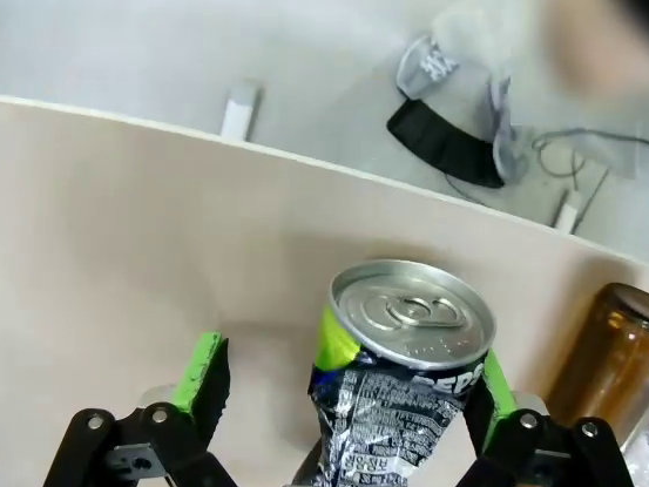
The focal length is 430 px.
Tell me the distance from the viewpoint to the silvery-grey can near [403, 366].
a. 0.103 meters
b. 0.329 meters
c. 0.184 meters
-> a.
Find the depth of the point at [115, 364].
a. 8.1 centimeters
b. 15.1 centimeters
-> b.
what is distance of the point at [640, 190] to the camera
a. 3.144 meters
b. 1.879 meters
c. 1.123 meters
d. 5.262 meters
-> c.
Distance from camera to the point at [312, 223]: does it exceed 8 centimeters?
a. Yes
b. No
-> a.
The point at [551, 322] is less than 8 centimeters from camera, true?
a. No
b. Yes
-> a.
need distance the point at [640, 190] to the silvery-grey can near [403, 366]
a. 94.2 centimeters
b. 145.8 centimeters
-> b.
